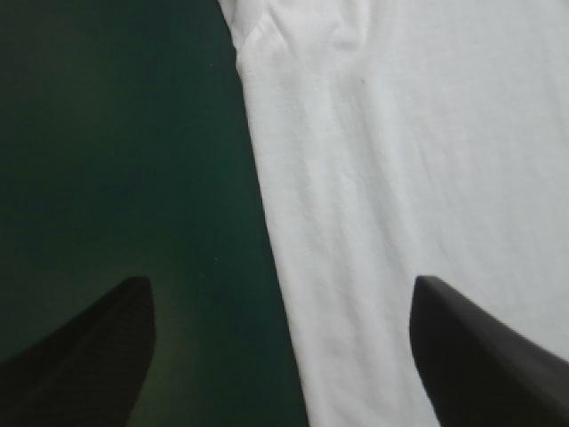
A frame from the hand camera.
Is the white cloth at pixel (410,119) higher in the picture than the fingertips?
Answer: Yes.
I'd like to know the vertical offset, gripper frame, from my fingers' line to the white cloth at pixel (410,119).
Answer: 1.4 centimeters up.
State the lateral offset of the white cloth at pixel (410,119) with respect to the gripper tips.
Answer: 8.3 centimeters to the right.
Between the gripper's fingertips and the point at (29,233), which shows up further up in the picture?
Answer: The point at (29,233).
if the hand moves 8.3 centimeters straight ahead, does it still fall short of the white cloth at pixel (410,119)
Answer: Yes.
